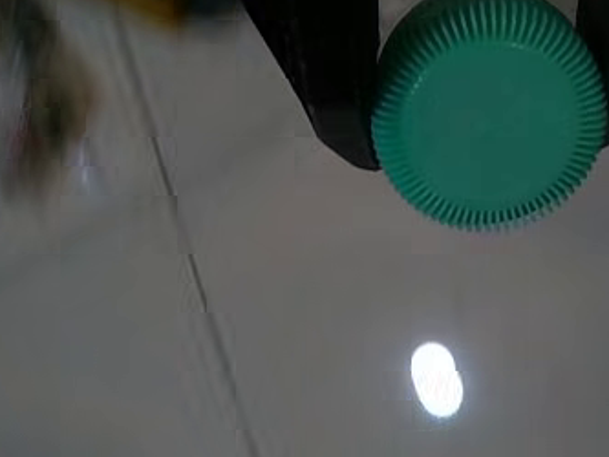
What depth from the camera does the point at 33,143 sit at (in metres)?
0.46

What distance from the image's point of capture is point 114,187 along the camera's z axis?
0.44m

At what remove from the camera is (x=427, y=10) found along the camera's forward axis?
0.08m

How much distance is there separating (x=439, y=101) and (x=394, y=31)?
10 millimetres

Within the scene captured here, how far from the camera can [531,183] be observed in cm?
9.0

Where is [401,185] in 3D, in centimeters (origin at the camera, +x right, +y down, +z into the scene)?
(1.2, -0.5, 9.3)

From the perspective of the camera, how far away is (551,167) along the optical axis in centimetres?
8.9

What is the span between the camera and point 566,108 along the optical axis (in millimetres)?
83

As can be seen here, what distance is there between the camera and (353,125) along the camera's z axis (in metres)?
0.09

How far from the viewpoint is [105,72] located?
0.44 m

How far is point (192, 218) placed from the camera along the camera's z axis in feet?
1.38

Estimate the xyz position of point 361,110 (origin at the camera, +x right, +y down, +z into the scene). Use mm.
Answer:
(7, -14, 87)

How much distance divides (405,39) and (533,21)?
0.01 meters

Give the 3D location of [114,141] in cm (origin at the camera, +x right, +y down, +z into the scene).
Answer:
(-10.6, -5.0, 44.0)
